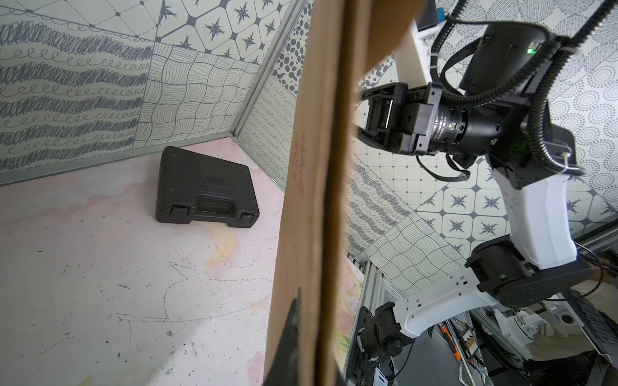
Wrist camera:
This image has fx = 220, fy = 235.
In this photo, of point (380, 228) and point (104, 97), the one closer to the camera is point (104, 97).
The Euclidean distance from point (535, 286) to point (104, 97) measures 829 mm.
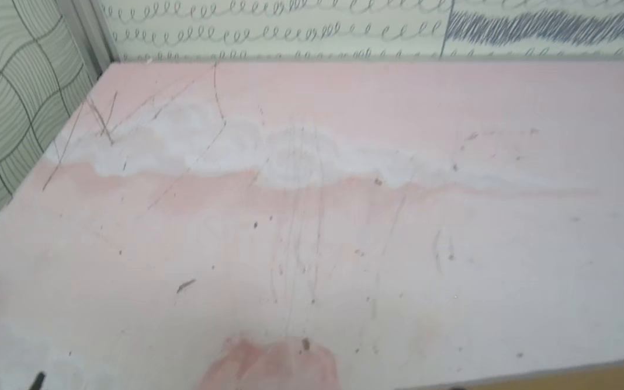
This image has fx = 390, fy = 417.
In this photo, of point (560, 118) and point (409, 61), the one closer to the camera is point (560, 118).
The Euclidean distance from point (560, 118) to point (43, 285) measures 402 mm.
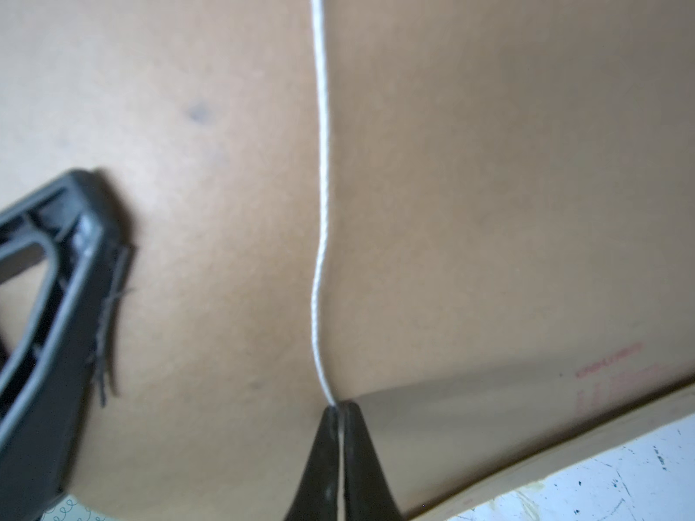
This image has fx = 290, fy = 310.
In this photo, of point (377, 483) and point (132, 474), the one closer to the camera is point (377, 483).
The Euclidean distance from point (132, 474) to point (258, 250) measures 80 mm.
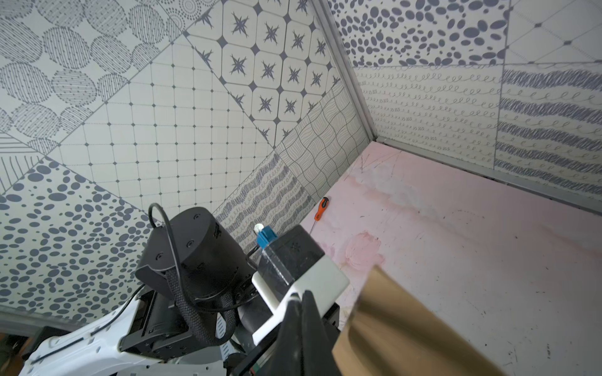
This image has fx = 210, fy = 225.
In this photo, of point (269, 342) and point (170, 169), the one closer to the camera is point (269, 342).
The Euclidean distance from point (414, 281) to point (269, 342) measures 452 mm.
